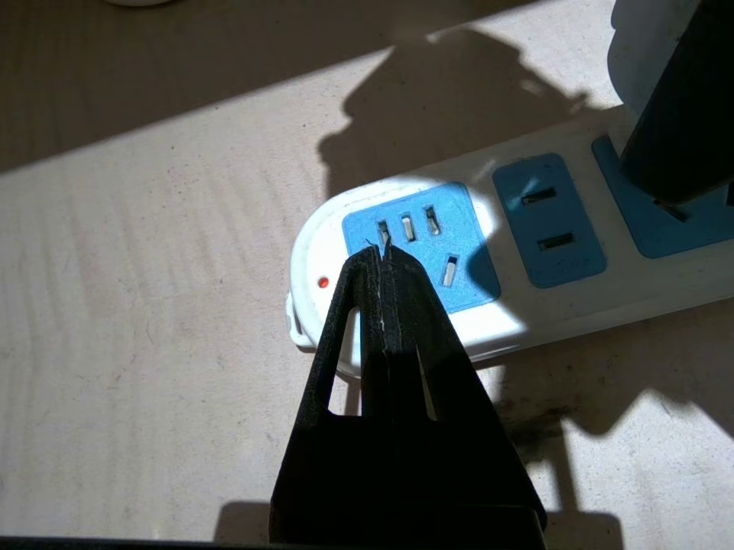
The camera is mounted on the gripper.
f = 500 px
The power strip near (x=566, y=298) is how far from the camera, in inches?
4.7 in

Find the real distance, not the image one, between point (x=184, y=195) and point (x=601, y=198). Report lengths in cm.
14.3 cm

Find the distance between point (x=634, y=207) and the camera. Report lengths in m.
0.122 m

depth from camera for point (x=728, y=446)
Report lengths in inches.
5.6 in

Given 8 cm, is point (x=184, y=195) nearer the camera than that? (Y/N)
N

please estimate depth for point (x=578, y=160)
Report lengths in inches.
5.0 in

